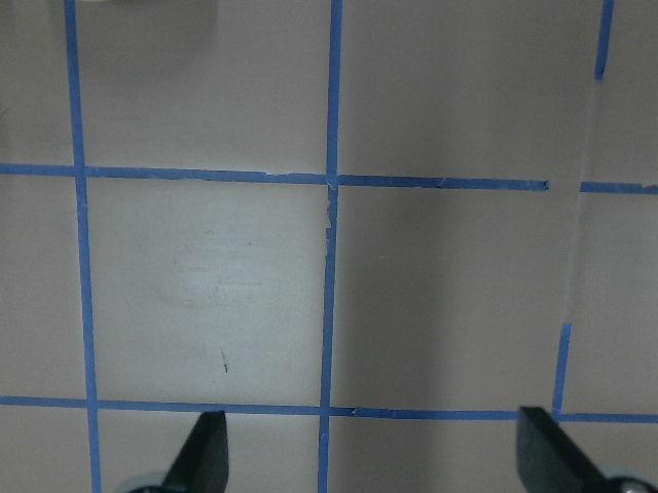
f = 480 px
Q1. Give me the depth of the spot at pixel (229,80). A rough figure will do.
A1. 17 in

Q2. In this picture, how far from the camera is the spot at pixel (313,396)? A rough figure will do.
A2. 19 in

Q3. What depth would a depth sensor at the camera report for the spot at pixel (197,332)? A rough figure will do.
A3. 19 in

